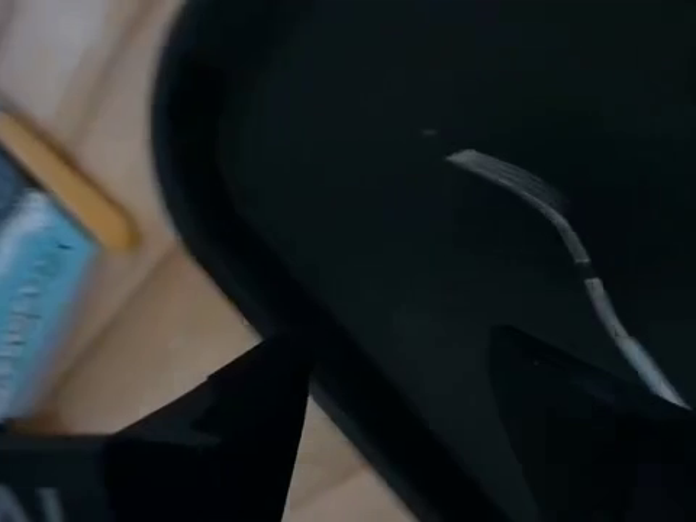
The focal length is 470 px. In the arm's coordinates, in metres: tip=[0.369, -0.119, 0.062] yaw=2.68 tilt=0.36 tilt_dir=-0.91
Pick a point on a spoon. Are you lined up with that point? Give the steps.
Spoon: pixel (57, 174)
Spot straight below the gripper: (450, 283)
Error right in the image ≈ -0.191 m
Error up in the image ≈ 0.040 m
Image right, in the arm's axes = (cos(yaw), sin(yaw)) = (cos(2.68), sin(2.68)) = (-0.895, 0.445)
Image up, in the arm's axes = (-sin(yaw), cos(yaw)) = (-0.445, -0.895)
Move = error right · image right + error up · image up = -0.191 · (-0.895, 0.445) + 0.040 · (-0.445, -0.895) = (0.153, -0.121) m
Target = tip + move = (0.369, -0.119) + (0.153, -0.121) = (0.522, -0.240) m
Length of the move = √(0.153² + (-0.121)²) = 0.195 m
Lined up (within 0.02 m)? 0.195 ≥ 0.02, so no
